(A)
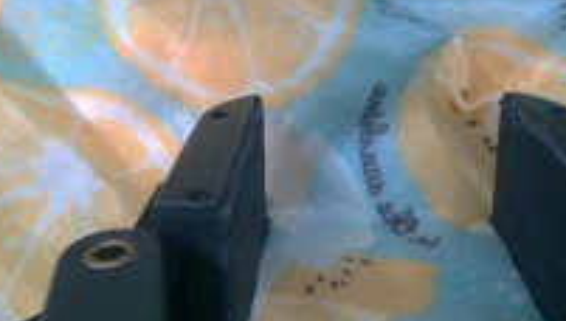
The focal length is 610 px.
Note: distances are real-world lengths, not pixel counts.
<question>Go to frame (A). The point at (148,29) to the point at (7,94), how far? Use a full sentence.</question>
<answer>Measured in 3D, the distance from the point at (148,29) to the point at (7,94) is 3 cm.</answer>
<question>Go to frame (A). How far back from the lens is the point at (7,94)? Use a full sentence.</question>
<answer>The depth of the point at (7,94) is 10 cm.</answer>
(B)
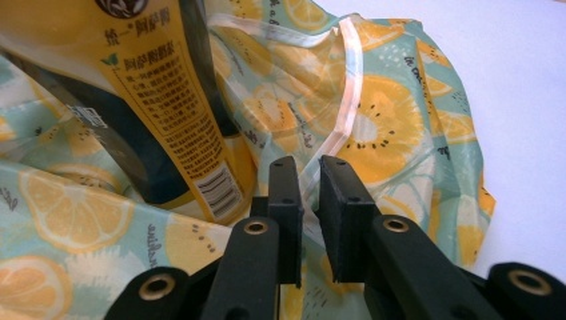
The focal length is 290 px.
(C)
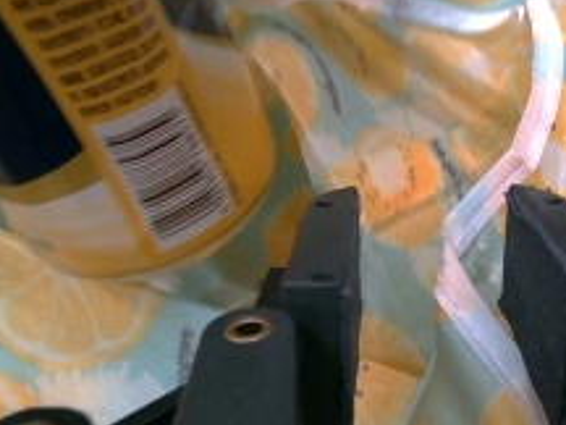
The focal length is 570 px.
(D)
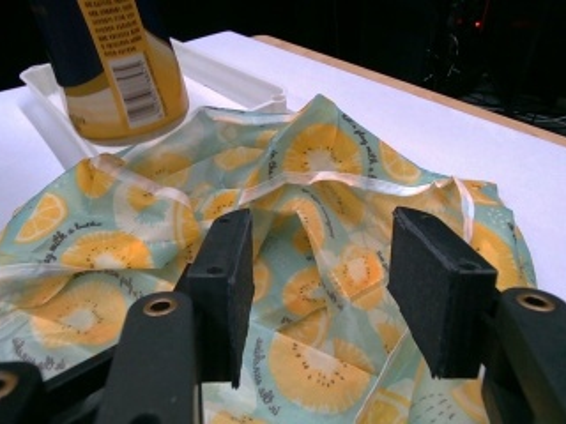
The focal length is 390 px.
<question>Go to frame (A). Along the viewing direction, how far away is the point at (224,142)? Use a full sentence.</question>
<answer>The camera is separated from the point at (224,142) by 8 cm.</answer>
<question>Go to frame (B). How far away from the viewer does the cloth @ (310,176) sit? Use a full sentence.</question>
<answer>Along the camera's viewing axis, the cloth @ (310,176) is 10 cm out.</answer>
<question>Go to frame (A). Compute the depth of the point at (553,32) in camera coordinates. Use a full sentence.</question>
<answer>Seen from the camera, the point at (553,32) lies at a depth of 12 cm.</answer>
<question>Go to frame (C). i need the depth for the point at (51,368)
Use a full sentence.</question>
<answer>Along the camera's viewing axis, the point at (51,368) is 15 cm out.</answer>
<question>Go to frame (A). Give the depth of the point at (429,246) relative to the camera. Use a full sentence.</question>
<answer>The point at (429,246) sits 9 cm from the camera.</answer>
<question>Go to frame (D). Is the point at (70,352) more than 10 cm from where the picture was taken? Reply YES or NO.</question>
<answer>YES</answer>
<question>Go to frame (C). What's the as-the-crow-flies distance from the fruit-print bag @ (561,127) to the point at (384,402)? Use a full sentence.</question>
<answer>distance from the fruit-print bag @ (561,127) to the point at (384,402) is roughly 9 cm</answer>
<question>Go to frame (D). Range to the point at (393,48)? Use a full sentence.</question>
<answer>The point at (393,48) has a depth from the camera of 154 cm.</answer>
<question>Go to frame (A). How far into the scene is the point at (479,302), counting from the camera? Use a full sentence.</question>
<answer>The depth of the point at (479,302) is 9 cm.</answer>
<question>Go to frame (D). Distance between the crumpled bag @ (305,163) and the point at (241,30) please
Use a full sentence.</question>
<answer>A straight line from the crumpled bag @ (305,163) to the point at (241,30) would be 141 cm long.</answer>
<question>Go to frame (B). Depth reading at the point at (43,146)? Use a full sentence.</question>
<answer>Measured from the camera, the point at (43,146) is 13 cm away.</answer>
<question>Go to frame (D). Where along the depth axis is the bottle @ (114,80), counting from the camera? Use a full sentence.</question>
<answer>Along the camera's viewing axis, the bottle @ (114,80) is 18 cm out.</answer>
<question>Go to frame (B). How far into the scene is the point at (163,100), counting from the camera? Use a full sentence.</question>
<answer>As far as I can tell, the point at (163,100) is 7 cm from the camera.</answer>
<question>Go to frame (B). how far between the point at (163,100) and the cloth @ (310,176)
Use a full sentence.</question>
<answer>A string stretched from the point at (163,100) to the cloth @ (310,176) would measure 6 cm.</answer>
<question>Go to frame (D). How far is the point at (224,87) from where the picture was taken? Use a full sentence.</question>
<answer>The camera depth at the point at (224,87) is 49 cm.</answer>
